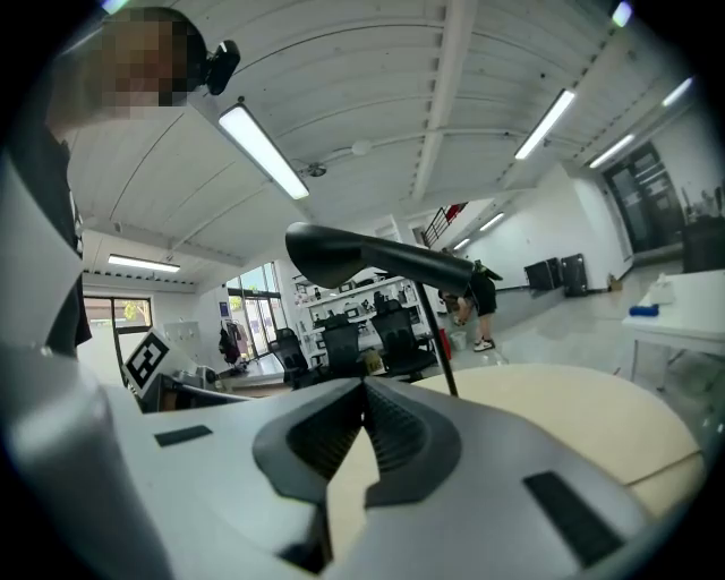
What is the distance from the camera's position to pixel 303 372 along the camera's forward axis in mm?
2153

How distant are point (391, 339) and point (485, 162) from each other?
327.0 centimetres

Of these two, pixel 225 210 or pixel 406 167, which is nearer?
pixel 225 210

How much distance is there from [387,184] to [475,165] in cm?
158.4

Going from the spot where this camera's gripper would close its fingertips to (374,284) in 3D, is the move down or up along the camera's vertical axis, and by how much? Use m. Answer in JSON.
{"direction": "up", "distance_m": 0.206}

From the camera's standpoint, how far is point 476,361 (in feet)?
6.597

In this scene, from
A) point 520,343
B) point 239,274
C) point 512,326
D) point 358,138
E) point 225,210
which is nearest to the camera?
point 358,138

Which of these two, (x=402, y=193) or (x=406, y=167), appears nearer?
(x=406, y=167)

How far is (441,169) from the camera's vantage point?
221.1cm

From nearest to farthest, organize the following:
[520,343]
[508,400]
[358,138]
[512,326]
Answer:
[508,400]
[358,138]
[520,343]
[512,326]

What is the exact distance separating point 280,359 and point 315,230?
89.40 inches

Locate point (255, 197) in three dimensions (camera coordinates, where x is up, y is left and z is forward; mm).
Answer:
(1257, 1419, 1791)

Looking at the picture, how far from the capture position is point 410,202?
9.534 ft

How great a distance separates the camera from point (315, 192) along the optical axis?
2.135 metres

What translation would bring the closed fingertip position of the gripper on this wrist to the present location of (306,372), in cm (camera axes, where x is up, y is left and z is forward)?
(-103.8, 83.2, 211.3)

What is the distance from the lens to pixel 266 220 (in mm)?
2333

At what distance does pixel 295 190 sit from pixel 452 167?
7.928 ft

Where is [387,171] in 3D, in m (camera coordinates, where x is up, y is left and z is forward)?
(1.760, -0.316, 2.102)

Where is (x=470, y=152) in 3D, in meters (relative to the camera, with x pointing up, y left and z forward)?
(2.134, -1.565, 1.853)

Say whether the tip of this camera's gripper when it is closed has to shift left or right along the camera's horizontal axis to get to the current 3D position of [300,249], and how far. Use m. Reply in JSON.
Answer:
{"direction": "left", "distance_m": 0.097}

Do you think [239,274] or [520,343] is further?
[239,274]

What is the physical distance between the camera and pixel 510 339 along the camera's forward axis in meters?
2.232

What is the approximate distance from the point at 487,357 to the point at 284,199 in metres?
3.470

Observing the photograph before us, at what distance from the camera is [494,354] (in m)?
2.032

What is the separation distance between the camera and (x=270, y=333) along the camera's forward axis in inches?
184.79

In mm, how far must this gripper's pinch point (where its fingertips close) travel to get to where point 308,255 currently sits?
207

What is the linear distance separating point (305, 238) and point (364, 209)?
10.079ft
